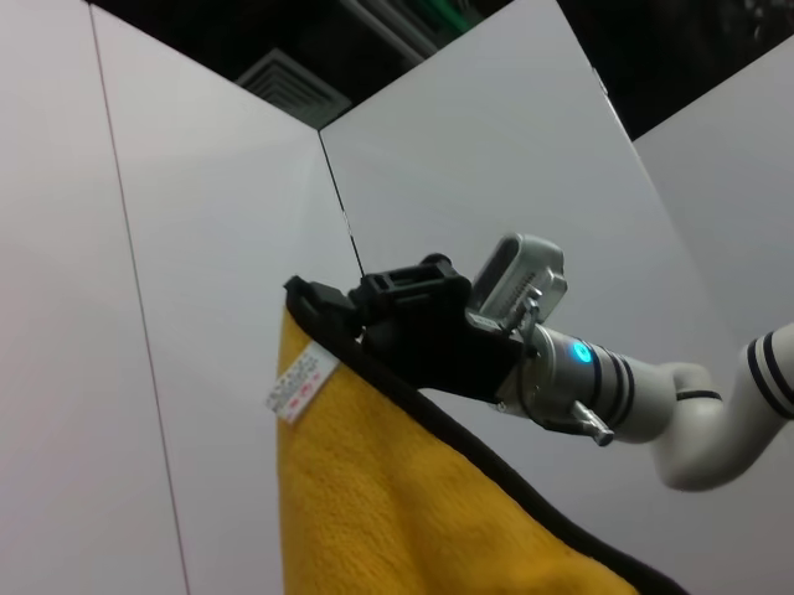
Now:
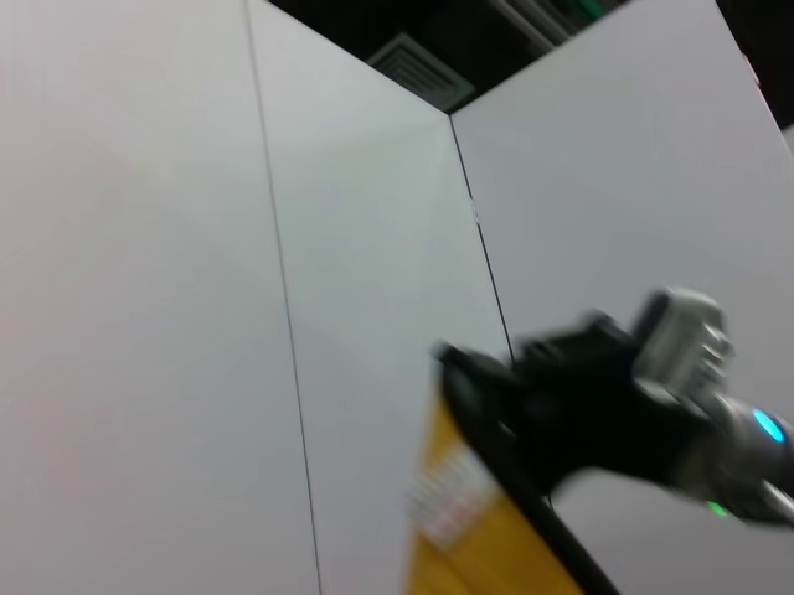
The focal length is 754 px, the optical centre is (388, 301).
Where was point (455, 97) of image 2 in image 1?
[332, 111]
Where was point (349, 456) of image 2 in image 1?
[218, 484]
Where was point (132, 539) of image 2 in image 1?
out of view
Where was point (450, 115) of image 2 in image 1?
[319, 131]
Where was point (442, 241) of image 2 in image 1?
[314, 256]
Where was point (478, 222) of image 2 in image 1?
[351, 234]
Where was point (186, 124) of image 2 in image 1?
[25, 145]
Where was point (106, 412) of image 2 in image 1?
out of view
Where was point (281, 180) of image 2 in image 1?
[135, 200]
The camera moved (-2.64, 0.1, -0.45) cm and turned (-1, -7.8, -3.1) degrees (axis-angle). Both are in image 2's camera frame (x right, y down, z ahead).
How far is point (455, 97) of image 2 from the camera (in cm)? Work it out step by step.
Same point in image 1: (332, 111)
Lens distortion: small
Corrected for the turn = (332, 111) rotated by (1, 7.8, 3.1) degrees = (446, 97)
Parallax in x = 446 − 455 = -9 px, too small to triangulate
Estimated depth ≈ 274.6 cm
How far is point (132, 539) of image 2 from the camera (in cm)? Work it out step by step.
Same point in image 1: out of view, so can't triangulate
Estimated depth ≈ 46.6 cm
